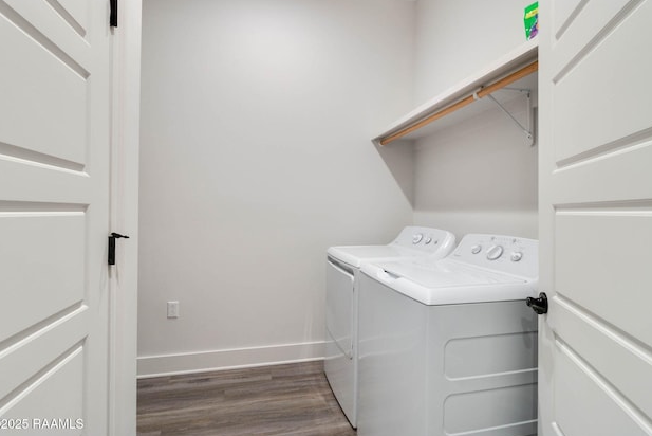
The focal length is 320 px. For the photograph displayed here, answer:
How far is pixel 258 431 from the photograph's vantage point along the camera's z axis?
5.36ft

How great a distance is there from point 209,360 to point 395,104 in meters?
2.39

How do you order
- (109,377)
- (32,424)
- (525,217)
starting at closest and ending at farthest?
(32,424)
(109,377)
(525,217)

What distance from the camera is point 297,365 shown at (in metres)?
2.35

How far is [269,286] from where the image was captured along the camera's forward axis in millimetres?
2382

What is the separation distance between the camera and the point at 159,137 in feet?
7.19

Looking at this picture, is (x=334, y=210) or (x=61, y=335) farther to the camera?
(x=334, y=210)

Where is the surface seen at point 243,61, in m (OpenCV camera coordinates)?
(-0.60, -1.13, 2.33)

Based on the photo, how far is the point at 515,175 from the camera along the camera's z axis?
1.63 meters

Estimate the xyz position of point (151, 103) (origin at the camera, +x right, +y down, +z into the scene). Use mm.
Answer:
(-1176, -773, 2173)

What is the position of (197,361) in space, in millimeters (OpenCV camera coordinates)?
(-900, 1000, 2245)

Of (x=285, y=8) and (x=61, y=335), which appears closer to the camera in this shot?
(x=61, y=335)

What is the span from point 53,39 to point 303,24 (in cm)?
203

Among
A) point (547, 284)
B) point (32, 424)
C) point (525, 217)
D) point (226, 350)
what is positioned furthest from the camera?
point (226, 350)

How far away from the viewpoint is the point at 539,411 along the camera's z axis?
2.99 feet

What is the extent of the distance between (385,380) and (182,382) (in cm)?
149

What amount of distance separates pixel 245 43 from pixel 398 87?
122 cm

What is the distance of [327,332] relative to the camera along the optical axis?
2141 mm

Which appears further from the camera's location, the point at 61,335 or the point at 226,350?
the point at 226,350

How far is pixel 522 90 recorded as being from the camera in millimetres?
1479

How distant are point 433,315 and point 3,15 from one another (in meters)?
1.25

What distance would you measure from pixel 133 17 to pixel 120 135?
43 centimetres

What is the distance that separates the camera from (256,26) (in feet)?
7.67
